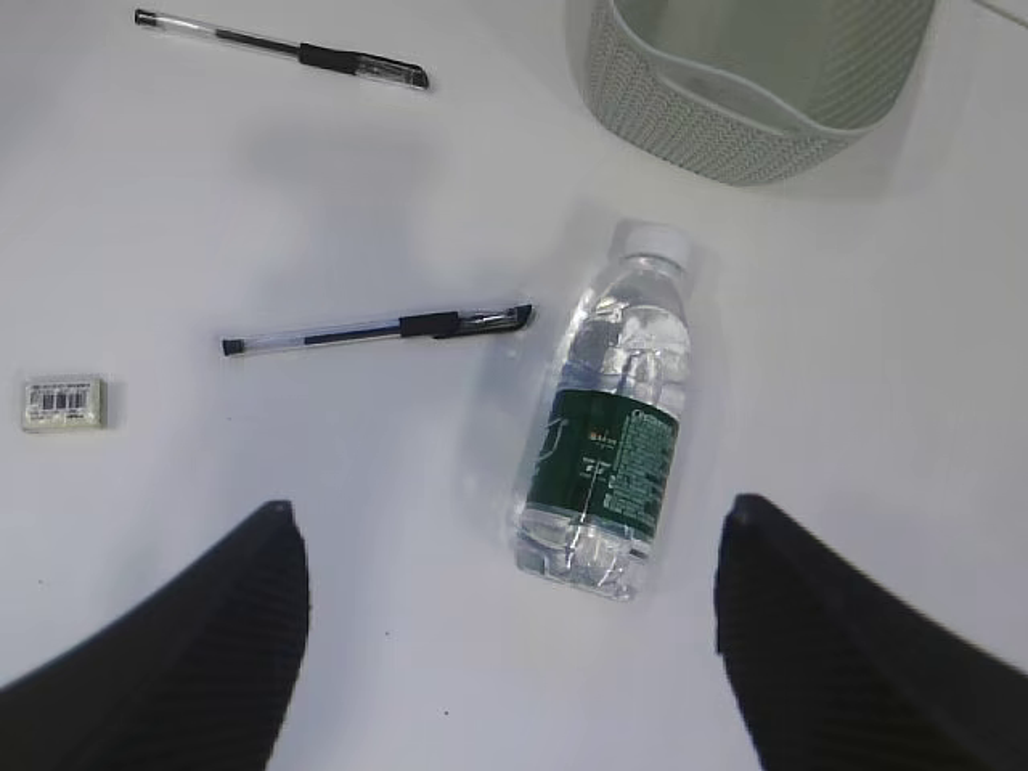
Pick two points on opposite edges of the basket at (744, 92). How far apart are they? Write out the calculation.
True size ≈ 15.2 cm
Opposite edges: (585, 93), (898, 93)
Size in pixels = 898 − 585 = 313 px
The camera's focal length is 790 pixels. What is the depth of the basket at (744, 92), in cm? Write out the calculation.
Distance = focal length × true size / size in pixels = 790 × 15.2 / 313 = 38.4 cm
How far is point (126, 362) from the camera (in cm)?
36.9
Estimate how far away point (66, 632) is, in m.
0.34
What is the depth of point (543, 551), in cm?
33.9
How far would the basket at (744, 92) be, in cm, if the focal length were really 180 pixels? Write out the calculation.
Distance = focal length × true size / size in pixels = 180 × 15.2 / 313 = 8.7 cm
